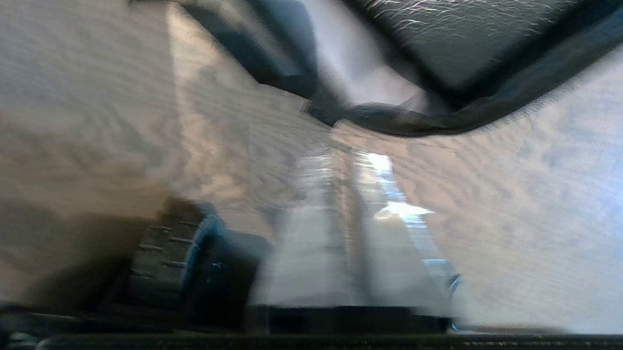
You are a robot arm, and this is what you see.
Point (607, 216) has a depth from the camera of 37 cm.
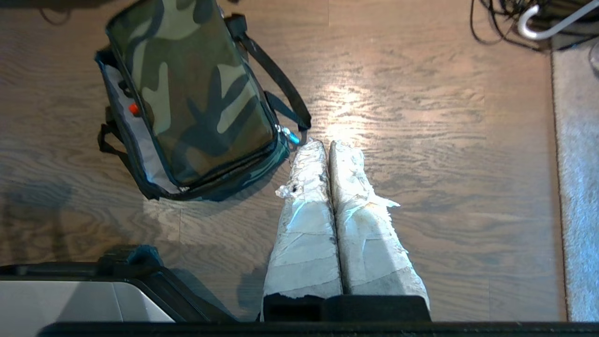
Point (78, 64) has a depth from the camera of 64 cm.
